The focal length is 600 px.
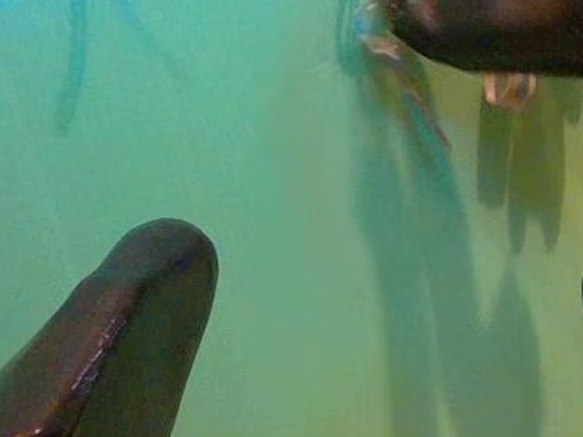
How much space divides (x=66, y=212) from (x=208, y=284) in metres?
0.087

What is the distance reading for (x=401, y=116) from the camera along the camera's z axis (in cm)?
21.8

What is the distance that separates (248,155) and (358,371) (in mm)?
96

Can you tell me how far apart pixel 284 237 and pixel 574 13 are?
115 millimetres

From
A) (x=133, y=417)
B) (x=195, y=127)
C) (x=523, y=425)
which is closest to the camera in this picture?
(x=133, y=417)

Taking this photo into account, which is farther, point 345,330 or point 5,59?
point 345,330

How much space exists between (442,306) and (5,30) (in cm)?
18.2

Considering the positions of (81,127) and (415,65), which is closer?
(81,127)

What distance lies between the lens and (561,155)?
0.866 feet

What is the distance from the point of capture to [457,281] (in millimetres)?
247

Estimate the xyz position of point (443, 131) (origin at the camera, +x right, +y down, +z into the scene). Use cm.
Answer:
(5.9, -3.4, 22.8)

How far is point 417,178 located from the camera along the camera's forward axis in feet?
0.744

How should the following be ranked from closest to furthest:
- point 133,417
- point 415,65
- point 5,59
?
point 133,417 < point 5,59 < point 415,65

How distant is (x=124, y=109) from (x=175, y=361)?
10.5 centimetres

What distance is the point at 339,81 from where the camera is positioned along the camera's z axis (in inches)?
8.04

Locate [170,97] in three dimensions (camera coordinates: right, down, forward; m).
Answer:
(-0.035, -0.036, 0.180)

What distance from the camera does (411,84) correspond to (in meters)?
0.218

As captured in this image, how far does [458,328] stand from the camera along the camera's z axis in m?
0.253

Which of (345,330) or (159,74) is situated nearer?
(159,74)

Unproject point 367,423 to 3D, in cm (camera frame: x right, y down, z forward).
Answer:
(3.0, 8.1, 23.8)

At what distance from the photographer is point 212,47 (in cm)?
18.3

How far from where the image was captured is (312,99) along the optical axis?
201 mm

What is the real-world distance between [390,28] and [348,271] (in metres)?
0.088
